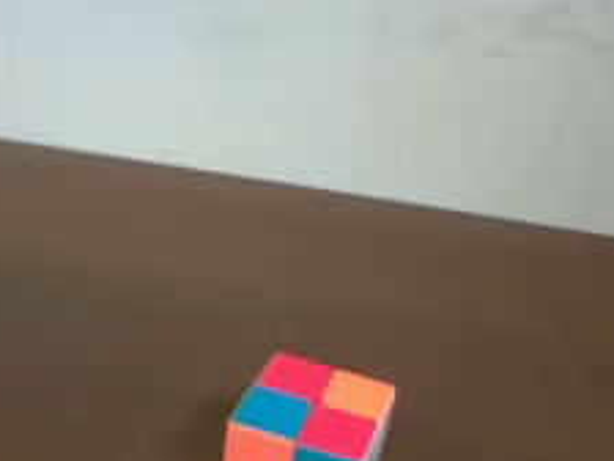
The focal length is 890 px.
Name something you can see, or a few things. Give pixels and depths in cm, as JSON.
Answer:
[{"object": "cube", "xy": [308, 451], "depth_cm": 30.1}]

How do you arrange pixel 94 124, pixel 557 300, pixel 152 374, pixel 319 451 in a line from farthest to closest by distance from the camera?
pixel 94 124 > pixel 557 300 > pixel 152 374 > pixel 319 451

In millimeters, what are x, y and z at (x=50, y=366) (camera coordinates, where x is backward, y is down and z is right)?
(-403, 62, -115)

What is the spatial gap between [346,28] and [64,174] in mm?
205

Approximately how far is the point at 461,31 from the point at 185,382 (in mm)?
296

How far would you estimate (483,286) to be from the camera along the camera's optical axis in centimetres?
52.8

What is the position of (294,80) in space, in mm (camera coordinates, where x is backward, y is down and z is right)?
(-596, -98, -7)

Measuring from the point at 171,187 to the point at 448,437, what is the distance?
0.278 m

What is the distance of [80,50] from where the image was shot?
60.3 centimetres

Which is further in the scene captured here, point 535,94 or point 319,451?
point 535,94

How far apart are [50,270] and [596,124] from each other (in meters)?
0.354

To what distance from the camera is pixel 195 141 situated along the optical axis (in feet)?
2.041

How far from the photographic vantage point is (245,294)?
0.481 metres

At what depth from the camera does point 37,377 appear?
1.297ft

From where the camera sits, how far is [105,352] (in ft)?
1.368

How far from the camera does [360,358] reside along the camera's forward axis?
44.3cm

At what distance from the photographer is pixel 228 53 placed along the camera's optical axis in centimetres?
59.3
